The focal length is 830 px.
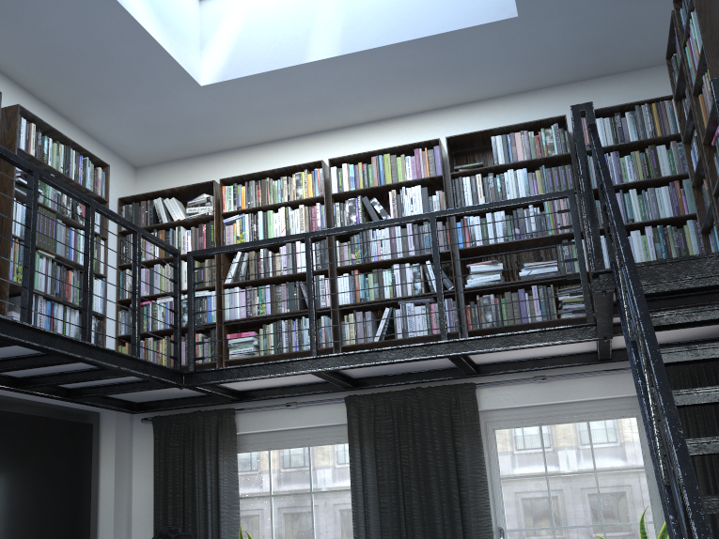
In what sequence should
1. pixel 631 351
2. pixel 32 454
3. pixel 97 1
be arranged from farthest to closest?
pixel 32 454, pixel 97 1, pixel 631 351

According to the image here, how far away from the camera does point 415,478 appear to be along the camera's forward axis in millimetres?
5665

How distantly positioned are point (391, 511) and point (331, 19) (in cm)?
339

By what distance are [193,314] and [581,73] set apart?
3.27m

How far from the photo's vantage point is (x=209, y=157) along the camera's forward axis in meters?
6.93

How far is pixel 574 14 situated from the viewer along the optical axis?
210 inches

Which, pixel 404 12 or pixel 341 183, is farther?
pixel 341 183

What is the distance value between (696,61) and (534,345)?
175 centimetres

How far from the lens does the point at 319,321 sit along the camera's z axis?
6.00m

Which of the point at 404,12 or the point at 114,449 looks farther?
the point at 114,449

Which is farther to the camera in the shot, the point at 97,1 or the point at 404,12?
the point at 404,12

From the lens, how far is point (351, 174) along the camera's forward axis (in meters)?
6.21

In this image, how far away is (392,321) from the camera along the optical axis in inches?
233

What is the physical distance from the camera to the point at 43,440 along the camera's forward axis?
5.59 m

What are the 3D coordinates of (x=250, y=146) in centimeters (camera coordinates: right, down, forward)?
(-90, -102, 685)

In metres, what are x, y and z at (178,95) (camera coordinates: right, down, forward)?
(-1.31, -1.25, 5.96)

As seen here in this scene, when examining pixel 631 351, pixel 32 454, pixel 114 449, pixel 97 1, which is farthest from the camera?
pixel 114 449

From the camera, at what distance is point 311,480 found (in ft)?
20.0

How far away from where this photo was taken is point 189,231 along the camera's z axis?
255 inches

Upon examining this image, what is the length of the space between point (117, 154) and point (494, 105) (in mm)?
3079

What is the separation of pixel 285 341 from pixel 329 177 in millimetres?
1274

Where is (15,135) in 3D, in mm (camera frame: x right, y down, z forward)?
(-2128, -828, 5107)

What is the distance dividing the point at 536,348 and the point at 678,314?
2.12 meters
